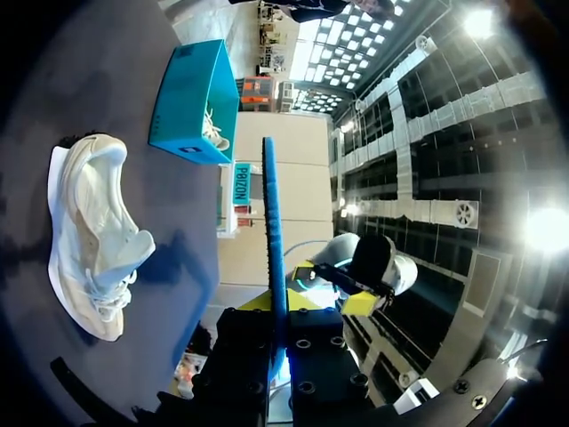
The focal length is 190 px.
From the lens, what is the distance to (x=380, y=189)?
5850mm

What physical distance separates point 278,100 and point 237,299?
387.3 centimetres

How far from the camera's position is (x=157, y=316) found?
0.355 metres

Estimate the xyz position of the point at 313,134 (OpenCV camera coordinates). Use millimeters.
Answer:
(440, -1196, 2493)

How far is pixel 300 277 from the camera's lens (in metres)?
0.254

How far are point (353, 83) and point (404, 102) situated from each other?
290.1 centimetres

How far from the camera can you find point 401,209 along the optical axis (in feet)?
16.163

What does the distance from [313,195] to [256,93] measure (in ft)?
9.010

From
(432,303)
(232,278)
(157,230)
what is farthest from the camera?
(432,303)

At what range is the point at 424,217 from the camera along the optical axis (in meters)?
4.083

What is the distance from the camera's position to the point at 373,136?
5.936 m

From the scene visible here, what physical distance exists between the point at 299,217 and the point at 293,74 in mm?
6741

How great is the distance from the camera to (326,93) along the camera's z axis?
259.62 inches

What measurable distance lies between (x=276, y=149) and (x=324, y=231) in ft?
4.188

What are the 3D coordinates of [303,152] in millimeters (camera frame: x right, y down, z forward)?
(287, -900, 2469)

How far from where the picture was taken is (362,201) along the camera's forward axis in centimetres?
671.1

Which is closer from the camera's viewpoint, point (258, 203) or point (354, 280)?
point (354, 280)

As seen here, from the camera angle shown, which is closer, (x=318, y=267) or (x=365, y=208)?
(x=318, y=267)

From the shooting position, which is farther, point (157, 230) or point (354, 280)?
point (157, 230)

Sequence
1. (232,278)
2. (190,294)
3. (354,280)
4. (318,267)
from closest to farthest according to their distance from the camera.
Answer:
(354,280) → (318,267) → (190,294) → (232,278)

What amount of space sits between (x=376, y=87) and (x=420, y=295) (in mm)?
7231

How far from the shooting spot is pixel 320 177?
243.9cm

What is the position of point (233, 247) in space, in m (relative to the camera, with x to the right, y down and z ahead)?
(-0.600, 0.361, 2.216)
